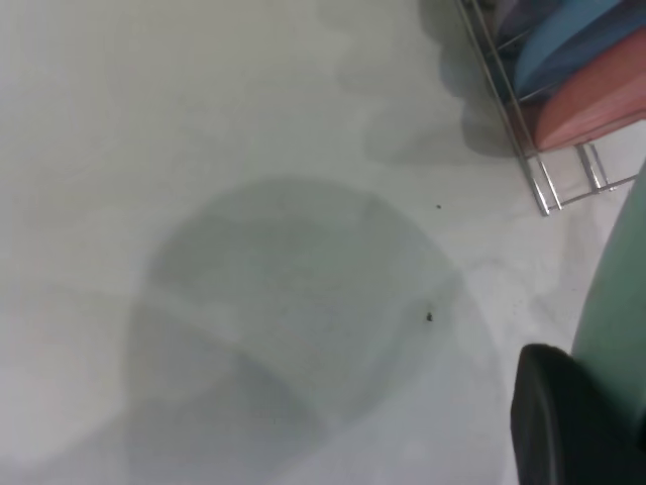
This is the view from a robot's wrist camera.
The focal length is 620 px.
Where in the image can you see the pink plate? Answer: x=596, y=96
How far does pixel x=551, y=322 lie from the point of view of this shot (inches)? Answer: 14.5 in
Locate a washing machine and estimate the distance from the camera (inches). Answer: no washing machine in view
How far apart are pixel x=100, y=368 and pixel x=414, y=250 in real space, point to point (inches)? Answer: 6.4 in
